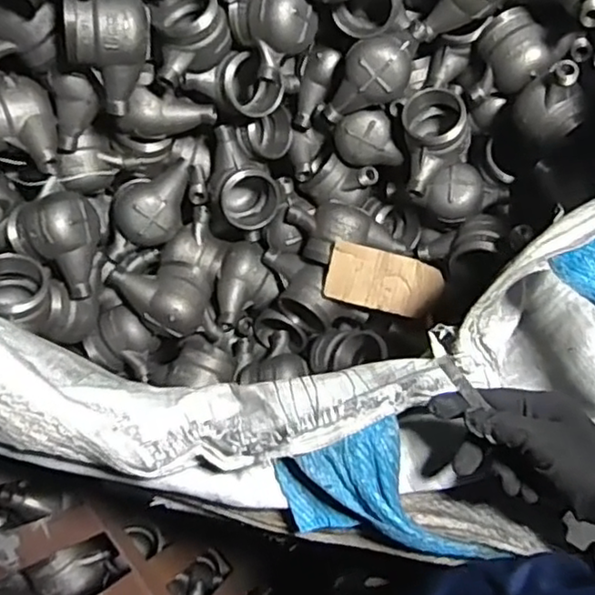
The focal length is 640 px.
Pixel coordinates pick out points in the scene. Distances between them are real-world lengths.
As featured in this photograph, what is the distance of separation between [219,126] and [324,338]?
0.319m

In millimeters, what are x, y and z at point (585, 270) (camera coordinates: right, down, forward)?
(236, -22, 505)

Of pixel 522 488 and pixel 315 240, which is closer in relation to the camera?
pixel 522 488

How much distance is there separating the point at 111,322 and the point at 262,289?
202 mm

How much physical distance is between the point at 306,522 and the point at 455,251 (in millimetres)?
409

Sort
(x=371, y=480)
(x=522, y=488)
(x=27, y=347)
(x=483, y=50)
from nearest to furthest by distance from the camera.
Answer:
(x=522, y=488), (x=371, y=480), (x=27, y=347), (x=483, y=50)

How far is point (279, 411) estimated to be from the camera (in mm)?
579

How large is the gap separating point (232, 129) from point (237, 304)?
0.233 metres

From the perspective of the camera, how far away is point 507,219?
0.827 meters

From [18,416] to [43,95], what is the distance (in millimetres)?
421

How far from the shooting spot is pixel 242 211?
2.959 feet

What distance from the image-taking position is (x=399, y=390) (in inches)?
21.33

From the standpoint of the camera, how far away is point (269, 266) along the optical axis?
34.85 inches

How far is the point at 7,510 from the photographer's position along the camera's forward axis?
2.723 ft

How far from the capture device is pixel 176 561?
0.958 m

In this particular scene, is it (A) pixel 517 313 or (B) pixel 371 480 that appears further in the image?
(A) pixel 517 313

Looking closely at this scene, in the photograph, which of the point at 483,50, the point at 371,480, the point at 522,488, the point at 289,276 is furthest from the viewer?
the point at 289,276

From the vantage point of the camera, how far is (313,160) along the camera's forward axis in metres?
0.896

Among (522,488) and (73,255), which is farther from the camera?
(73,255)

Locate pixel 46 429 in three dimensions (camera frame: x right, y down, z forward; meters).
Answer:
(-0.190, 0.100, 0.515)

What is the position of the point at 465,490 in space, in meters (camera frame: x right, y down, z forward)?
(0.145, 0.166, 0.551)

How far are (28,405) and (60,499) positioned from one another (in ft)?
1.249

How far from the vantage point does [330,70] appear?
32.55 inches
